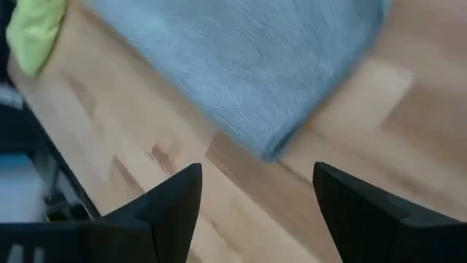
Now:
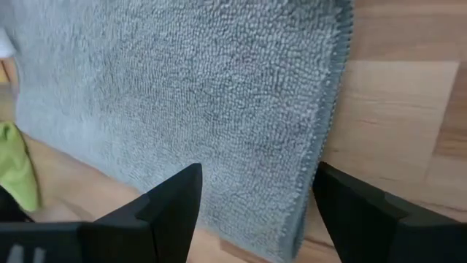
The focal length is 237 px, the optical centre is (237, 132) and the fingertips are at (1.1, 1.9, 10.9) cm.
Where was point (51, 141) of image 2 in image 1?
[111, 15]
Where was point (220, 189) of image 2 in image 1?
[244, 101]
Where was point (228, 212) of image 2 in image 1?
[243, 115]
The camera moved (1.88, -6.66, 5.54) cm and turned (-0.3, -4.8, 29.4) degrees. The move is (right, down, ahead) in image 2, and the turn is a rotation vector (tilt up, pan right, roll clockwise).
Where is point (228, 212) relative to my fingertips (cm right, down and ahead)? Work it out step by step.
Match in image 1: (243, 115)
Lens distortion: small
Corrected for the turn = (243, 115) rotated by (0.3, 4.8, -29.4) degrees = (253, 108)
Parallax in y = 108 - 212 = -104 px
Pixels from centre = 108 - 132 = -24 px
Depth = (focal length · move down - pixels from centre · move ahead) / parallax = (237 · (-6.66) - (-24) · 5.54) / (-104) = (-1578.42 - (-132.96)) / (-104) = -1445.46 / (-104) = 13.9 cm
Right of the camera = (x - centre x) · depth / focal length = (228 - 237) · 13.9 / 237 = -0.5 cm
Down from the camera = (y - centre y) · depth / focal length = (212 - 132) · 13.9 / 237 = 4.7 cm
From the fingertips = (right, down, depth) - fingertips = (-0.5, 4.7, 13.9) - (1.1, 1.9, 10.9) = (-1.6, 2.8, 3.0) cm
Between the fingers? no
